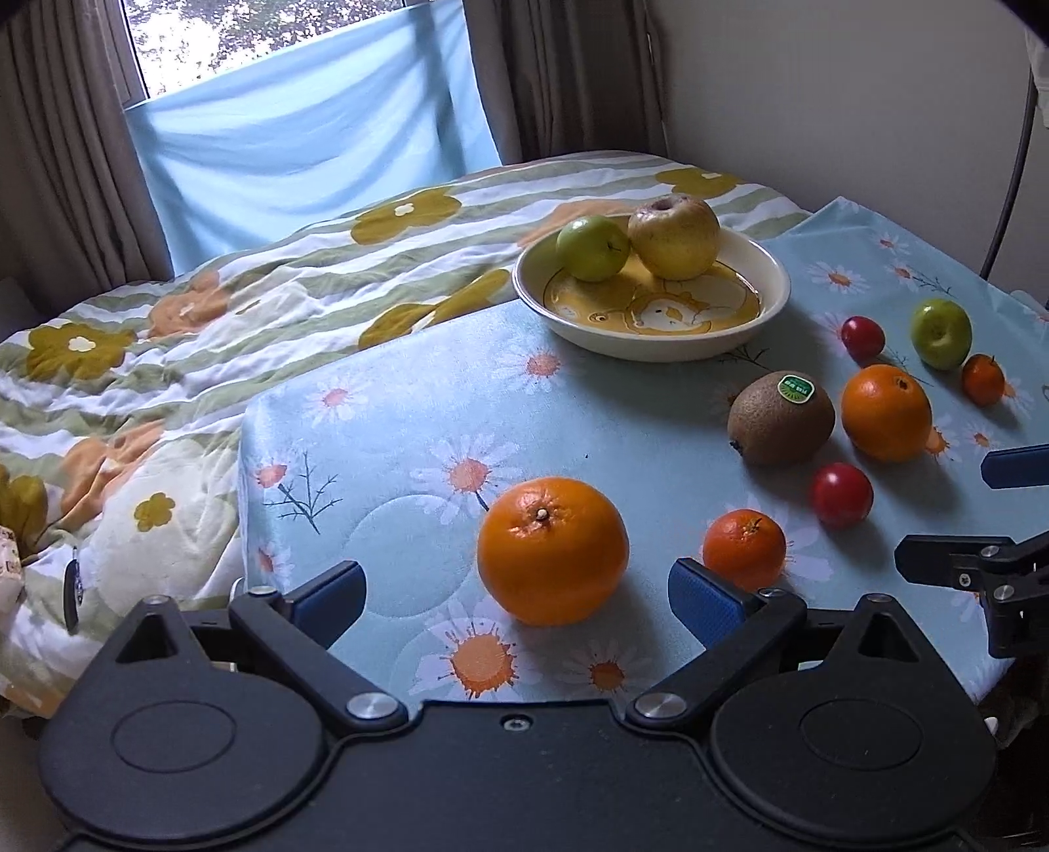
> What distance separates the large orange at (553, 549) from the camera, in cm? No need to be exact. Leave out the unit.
17
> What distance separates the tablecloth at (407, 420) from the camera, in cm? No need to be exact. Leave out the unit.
30
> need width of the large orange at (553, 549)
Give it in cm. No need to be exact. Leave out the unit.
6
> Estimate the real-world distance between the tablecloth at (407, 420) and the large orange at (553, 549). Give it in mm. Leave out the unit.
161
